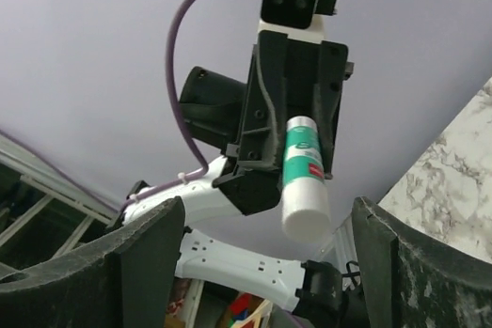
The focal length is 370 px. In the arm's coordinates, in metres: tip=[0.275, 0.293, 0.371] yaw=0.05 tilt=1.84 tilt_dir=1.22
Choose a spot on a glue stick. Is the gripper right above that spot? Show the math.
Glue stick: pixel (307, 214)
Spot straight below the gripper: (295, 221)
Error right in the picture: about 0.008 m
Error up in the picture: about -0.006 m
Picture right, in the arm's axes = (cos(yaw), sin(yaw)) = (cos(0.05), sin(0.05)) = (0.999, 0.050)
Picture up, in the arm's axes = (-sin(yaw), cos(yaw)) = (-0.050, 0.999)
Move = error right * picture right + error up * picture up = 0.008 * (0.999, 0.050) + (-0.006) * (-0.050, 0.999) = (0.008, -0.006) m
New position = tip + move = (0.275, 0.293) + (0.008, -0.006) = (0.283, 0.287) m
Length of the move = sqrt(0.008^2 + (-0.006)^2) = 0.010 m
Lined up (within 0.02 m)? 0.010 < 0.02, so yes
